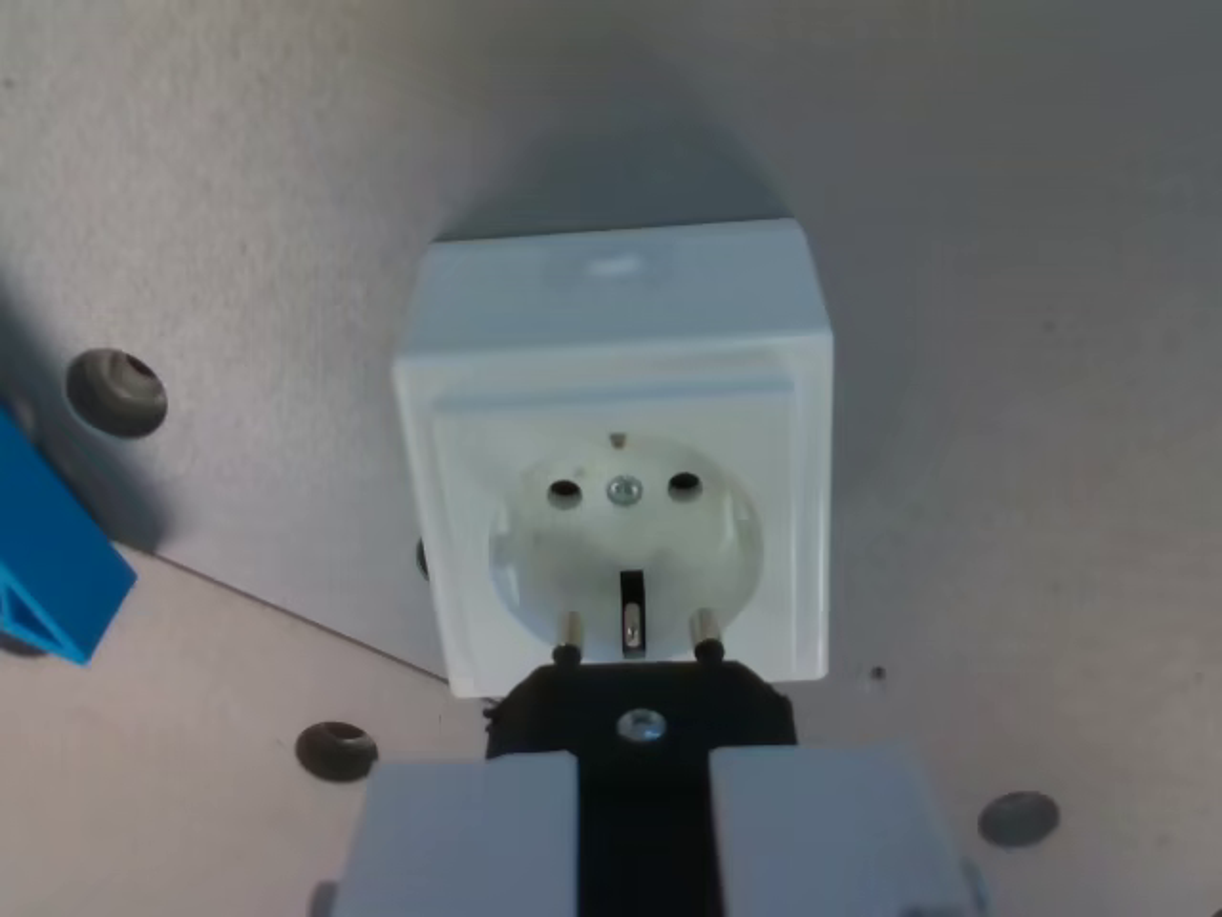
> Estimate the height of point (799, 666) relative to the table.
4.9cm
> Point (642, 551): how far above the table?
3.4cm
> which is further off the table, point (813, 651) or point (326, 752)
Point (813, 651)
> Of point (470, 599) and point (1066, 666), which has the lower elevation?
Point (1066, 666)
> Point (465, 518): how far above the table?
4.9cm
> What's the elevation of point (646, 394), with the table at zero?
4.8cm
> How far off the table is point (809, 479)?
4.9cm
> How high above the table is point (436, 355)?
4.4cm
